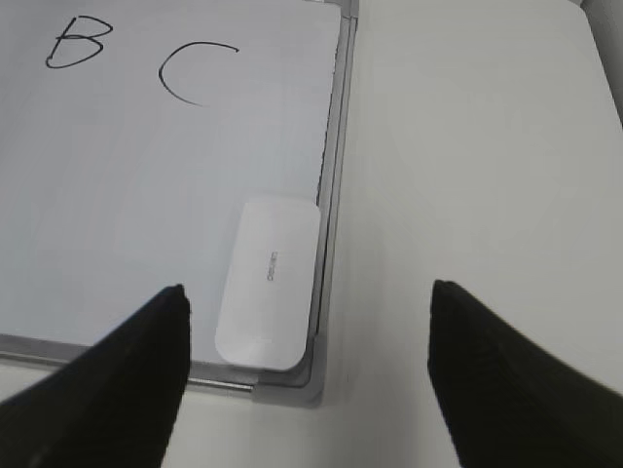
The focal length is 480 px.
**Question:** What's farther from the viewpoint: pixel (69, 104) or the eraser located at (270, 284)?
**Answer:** pixel (69, 104)

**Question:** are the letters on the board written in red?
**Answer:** no, they're black

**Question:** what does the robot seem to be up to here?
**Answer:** wiping a whiteboard

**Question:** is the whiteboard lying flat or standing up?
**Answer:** it's lying flat on the table.

